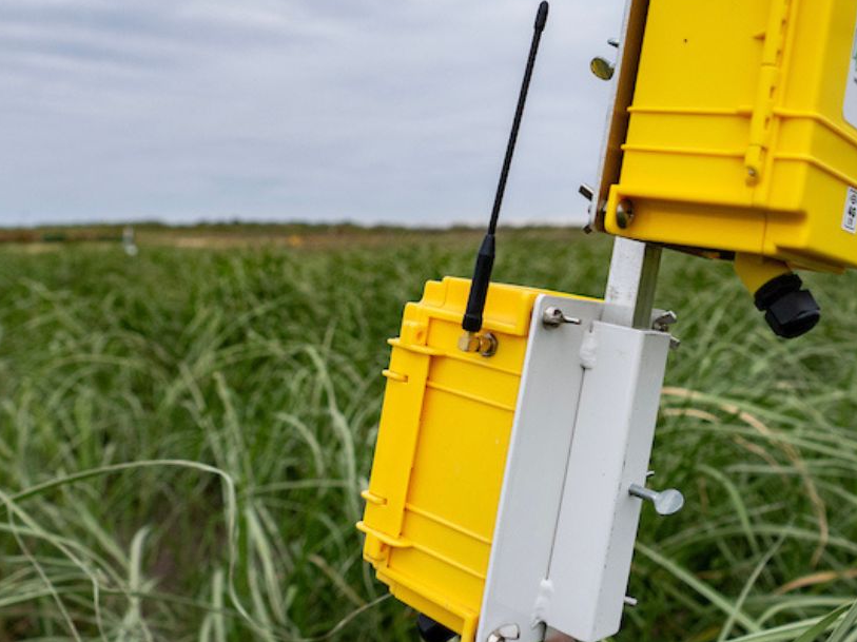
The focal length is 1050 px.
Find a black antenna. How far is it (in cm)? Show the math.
Position in the image: (501, 193)
Edge pixels: (467, 332), (545, 1)
Size in pixels = sqrt((545 - 467)^2 + (332 - 1)^2) = 340 px
True size: about 17.4 cm
Distance from the camera = focal length * true size / size in pixels = 1050 * 17.4 / 340 = 53.7 cm
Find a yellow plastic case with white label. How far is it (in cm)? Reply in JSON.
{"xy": [767, 58], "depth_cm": 49.0}
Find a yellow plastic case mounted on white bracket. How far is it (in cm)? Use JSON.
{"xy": [511, 467], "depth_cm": 52.6}
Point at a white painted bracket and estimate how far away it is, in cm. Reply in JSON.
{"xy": [571, 480], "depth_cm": 55.7}
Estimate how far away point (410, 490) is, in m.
0.590
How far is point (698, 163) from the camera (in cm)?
51.0
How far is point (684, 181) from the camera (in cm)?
51.1
